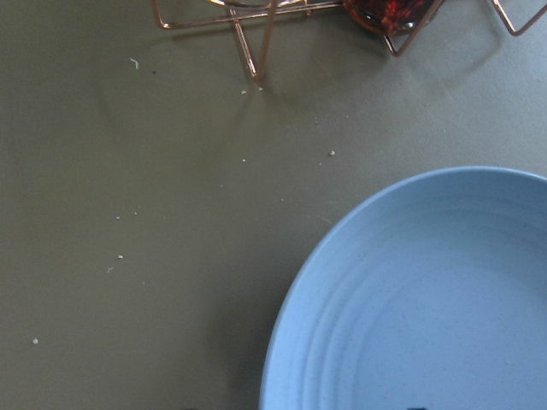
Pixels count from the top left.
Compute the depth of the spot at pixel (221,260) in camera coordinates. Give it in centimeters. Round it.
Roughly 19 cm from the viewpoint.

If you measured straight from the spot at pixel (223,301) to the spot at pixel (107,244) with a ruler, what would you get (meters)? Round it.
The distance is about 0.06 m.

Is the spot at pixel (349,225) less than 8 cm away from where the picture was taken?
No.

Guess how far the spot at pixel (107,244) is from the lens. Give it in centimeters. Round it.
The depth is 19 cm.

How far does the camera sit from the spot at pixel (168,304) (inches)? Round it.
Roughly 7 in.

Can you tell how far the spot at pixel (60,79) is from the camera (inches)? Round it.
Roughly 8 in from the viewpoint.

